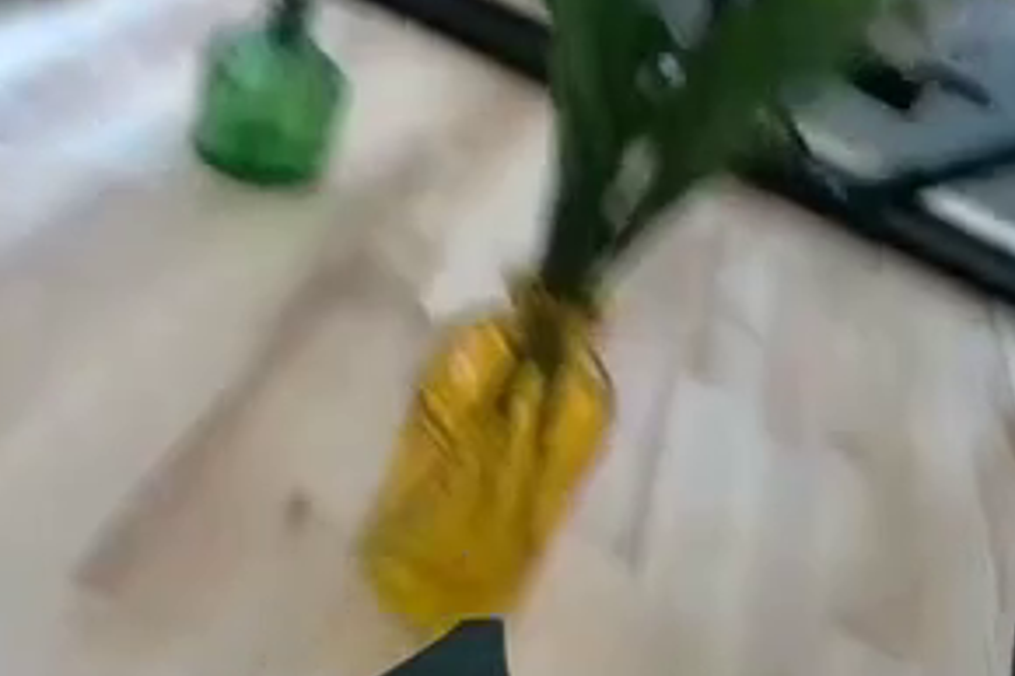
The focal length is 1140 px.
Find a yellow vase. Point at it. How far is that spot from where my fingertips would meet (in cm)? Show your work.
Where the fingertips would meet: pixel (772, 670), depth ≈ 11.0 cm
Yellow vase: pixel (477, 478), depth ≈ 35.1 cm
Ahead = object depth - fingertip depth = 35.1 - 11.0 = 24.1 cm
Right of the fingertips ≈ -6.9 cm
Down from the fingertips ≈ -1.7 cm
Total distance = √(ahead² + right² + down²) = √(24.1² + (-6.9)² + (-1.7)²) = 25.1 cm
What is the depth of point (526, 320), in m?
0.33
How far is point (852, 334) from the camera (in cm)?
69.9
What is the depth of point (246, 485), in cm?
40.5
